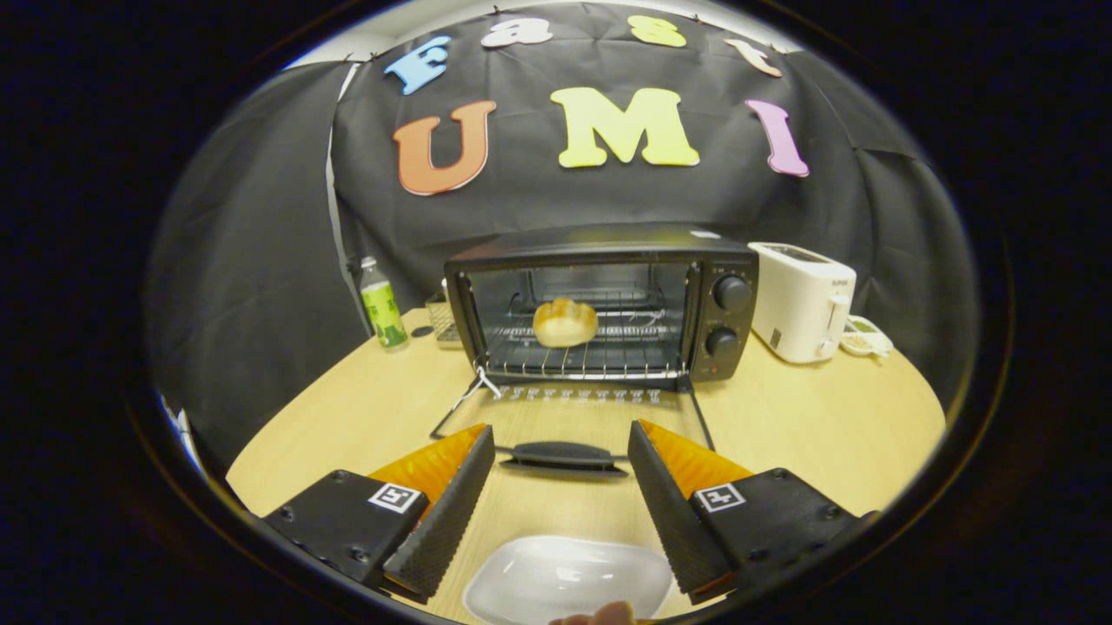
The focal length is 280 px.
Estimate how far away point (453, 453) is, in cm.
10.7
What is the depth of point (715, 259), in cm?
23.5
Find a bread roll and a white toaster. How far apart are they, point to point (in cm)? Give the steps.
Bread roll: at (565, 323), depth ≈ 30.5 cm
White toaster: at (804, 299), depth ≈ 27.6 cm
Gap in the image plane ≈ 32.1 cm
Depth gap = 30.5 - 27.6 = 2.9 cm
Total distance = sqrt(gap in the image plane^2 + depth gap^2) = sqrt(32.1^2 + 2.9^2) = 32.2 cm
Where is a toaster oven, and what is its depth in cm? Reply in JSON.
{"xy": [600, 299], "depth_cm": 50.9}
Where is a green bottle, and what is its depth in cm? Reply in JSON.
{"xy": [380, 306], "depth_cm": 42.9}
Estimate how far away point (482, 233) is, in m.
0.620
